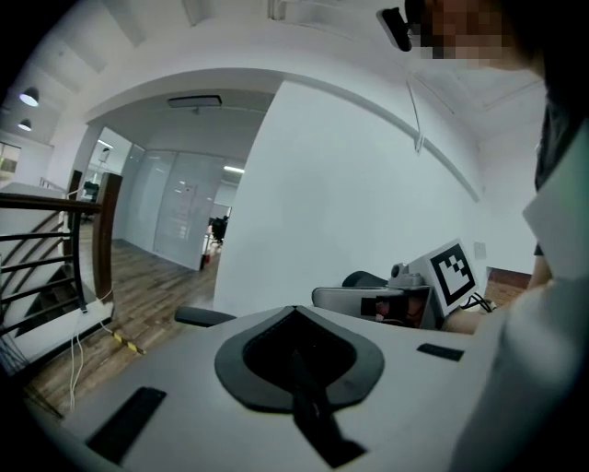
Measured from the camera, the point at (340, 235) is 69.0 centimetres away.
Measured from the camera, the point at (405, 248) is 73.4 centimetres away.
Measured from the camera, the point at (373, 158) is 69.0 centimetres away.
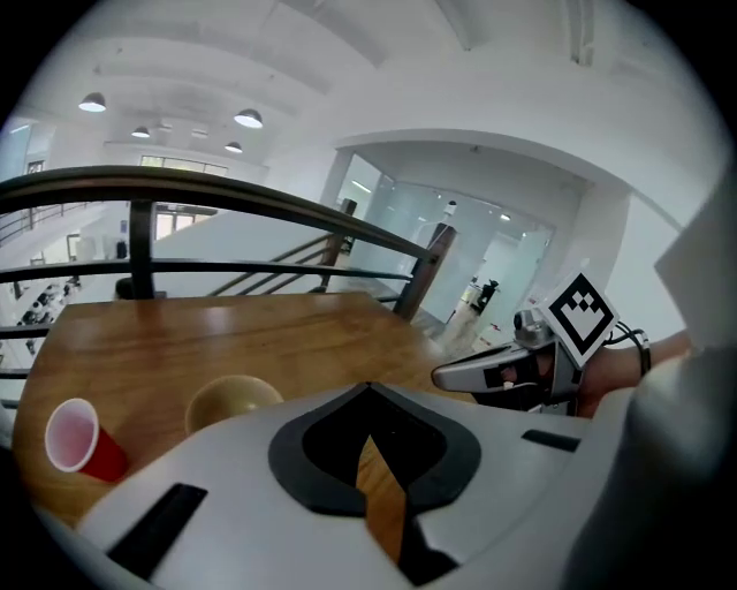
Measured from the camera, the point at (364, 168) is 333.0 centimetres away.
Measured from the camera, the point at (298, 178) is 331.5 centimetres away.
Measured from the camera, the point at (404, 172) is 344.5 centimetres away.
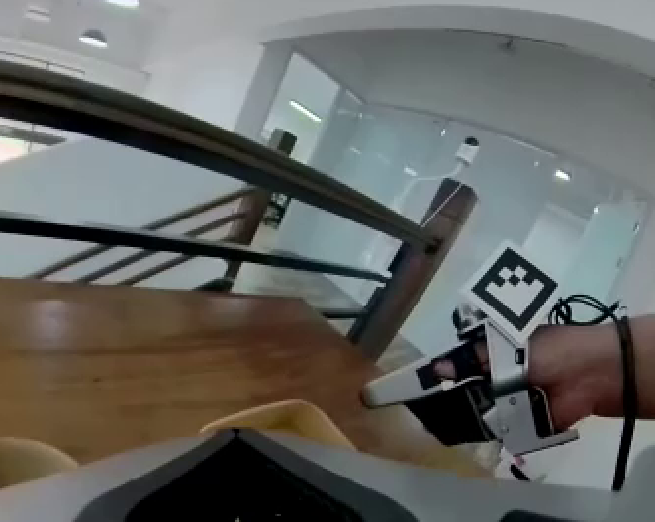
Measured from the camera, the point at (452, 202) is 134.3 centimetres away.
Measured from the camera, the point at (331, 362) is 52.9 centimetres away.
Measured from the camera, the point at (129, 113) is 35.6 centimetres away.
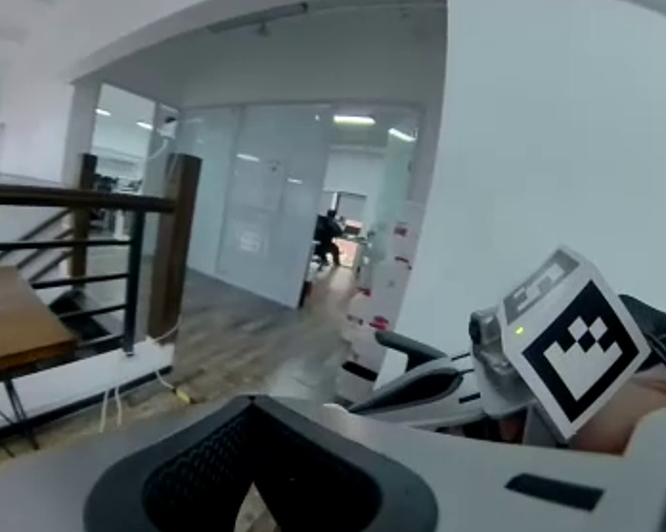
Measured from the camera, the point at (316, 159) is 316.5 centimetres away.
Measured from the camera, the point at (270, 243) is 341.9 centimetres away.
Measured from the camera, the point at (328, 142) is 310.4 centimetres away.
